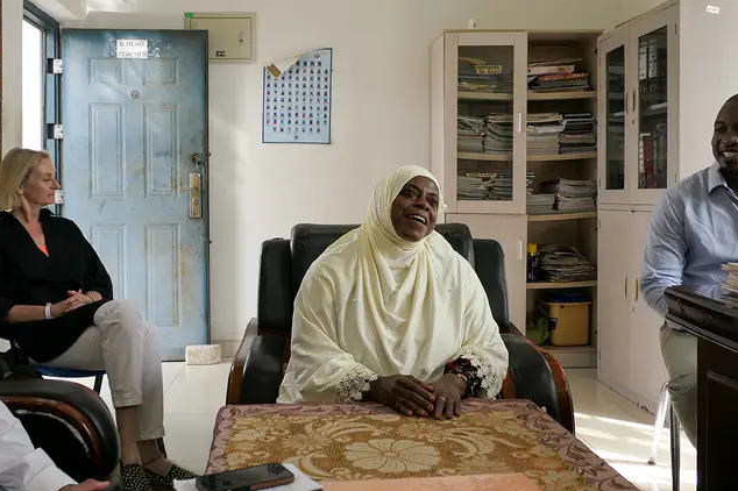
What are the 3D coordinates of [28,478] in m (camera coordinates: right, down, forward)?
(-0.65, 0.45, 1.40)

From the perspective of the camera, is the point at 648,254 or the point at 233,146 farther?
the point at 233,146

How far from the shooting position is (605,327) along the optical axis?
419 centimetres

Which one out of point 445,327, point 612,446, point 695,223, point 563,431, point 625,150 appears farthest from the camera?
point 625,150

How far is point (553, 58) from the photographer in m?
4.80

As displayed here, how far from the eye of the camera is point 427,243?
2329 mm

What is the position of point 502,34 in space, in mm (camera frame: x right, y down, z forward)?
(748, -1193, 4386)

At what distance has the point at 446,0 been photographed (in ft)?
15.7

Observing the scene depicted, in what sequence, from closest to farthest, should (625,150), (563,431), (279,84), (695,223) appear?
(563,431) < (695,223) < (625,150) < (279,84)

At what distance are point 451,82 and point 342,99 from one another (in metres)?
0.72

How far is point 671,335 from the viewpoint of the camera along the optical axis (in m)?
2.49

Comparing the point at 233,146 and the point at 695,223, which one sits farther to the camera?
the point at 233,146

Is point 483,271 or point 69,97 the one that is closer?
point 483,271

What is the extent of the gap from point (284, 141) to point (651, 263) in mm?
2708

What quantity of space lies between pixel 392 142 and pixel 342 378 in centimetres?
311

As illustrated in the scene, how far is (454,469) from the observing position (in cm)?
126

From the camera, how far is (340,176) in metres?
4.80

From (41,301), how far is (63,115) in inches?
86.7

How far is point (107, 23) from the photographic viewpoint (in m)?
4.62

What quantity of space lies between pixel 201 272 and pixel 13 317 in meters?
2.10

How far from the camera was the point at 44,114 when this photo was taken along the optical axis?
14.7 ft

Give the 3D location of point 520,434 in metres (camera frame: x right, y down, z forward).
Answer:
(0.29, 0.36, 1.44)

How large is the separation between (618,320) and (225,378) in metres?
2.14
